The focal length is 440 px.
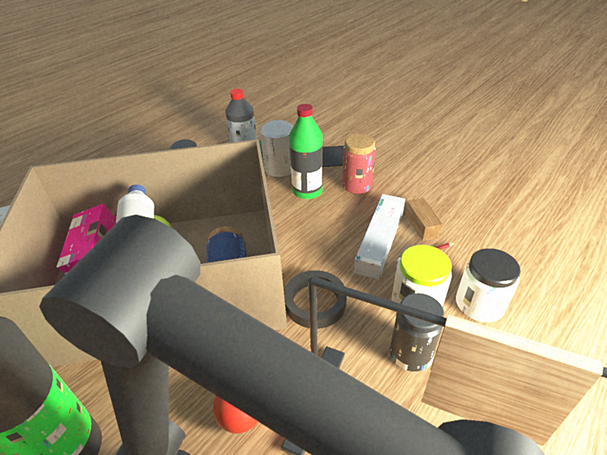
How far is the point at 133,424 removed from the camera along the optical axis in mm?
325

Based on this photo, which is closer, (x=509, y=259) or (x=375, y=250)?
(x=509, y=259)

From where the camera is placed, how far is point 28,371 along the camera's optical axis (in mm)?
432

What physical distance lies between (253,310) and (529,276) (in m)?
0.483

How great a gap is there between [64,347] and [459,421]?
600 millimetres

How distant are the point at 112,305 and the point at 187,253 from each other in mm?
48

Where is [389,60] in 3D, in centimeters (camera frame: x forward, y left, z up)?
(147.2, -29.1, 56.6)

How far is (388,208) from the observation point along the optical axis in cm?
84.8

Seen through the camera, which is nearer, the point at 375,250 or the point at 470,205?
the point at 375,250

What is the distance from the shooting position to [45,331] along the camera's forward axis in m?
0.603

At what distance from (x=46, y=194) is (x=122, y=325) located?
722 millimetres

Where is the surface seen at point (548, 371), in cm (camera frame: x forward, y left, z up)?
(37.2, -20.9, -12.4)

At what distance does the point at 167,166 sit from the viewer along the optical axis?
80.0cm

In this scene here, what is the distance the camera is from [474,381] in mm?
419

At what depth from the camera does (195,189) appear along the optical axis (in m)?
0.846

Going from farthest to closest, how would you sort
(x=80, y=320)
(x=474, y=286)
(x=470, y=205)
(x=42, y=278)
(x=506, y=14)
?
(x=506, y=14) > (x=470, y=205) > (x=42, y=278) > (x=474, y=286) > (x=80, y=320)

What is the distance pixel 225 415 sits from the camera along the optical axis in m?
0.545

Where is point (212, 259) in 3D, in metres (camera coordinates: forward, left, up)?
(0.726, 0.152, -0.054)

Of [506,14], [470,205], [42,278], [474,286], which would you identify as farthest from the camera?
[506,14]

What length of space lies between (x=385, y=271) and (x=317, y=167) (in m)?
0.259

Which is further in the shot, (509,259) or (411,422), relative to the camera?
(509,259)

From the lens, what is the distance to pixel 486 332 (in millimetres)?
379
